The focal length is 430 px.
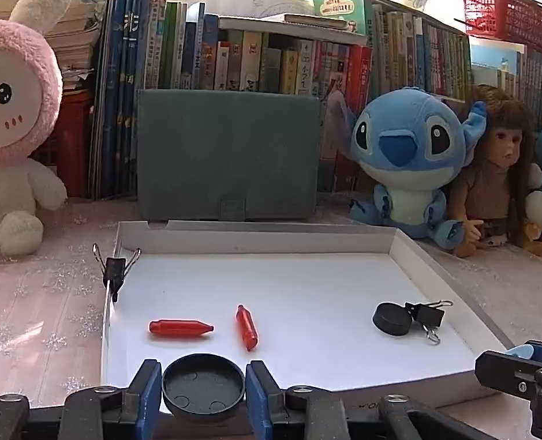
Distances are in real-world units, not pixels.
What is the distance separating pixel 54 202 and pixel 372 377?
0.35m

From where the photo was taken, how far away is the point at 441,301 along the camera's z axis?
1.272 feet

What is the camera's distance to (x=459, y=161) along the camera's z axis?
49.0 cm

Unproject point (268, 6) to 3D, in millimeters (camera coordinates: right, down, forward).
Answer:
(6, -375, 690)

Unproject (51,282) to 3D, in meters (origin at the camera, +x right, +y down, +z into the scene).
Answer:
(-0.186, 0.051, 0.330)

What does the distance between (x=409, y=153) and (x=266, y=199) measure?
0.18 meters

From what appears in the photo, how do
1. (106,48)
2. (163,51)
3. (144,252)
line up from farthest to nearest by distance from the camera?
(163,51), (106,48), (144,252)

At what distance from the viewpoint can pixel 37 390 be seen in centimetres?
22.3

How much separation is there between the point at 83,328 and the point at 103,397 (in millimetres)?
219

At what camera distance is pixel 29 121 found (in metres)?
0.35

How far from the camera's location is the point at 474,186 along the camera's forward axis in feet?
1.84

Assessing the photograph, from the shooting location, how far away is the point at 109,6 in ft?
1.44

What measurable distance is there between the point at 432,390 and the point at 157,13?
0.48 m

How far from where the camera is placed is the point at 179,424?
209 millimetres

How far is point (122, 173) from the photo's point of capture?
0.52 meters

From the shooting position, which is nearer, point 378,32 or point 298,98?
point 298,98

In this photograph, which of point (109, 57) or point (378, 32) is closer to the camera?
point (109, 57)

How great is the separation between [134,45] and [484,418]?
1.672 feet

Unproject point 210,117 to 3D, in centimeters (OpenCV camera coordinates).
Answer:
(-6.5, -11.7, 47.5)

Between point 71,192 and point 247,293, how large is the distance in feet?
0.90

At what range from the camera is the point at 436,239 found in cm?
52.0

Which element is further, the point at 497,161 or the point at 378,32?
the point at 378,32

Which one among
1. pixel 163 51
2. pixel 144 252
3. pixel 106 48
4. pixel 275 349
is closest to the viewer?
pixel 275 349
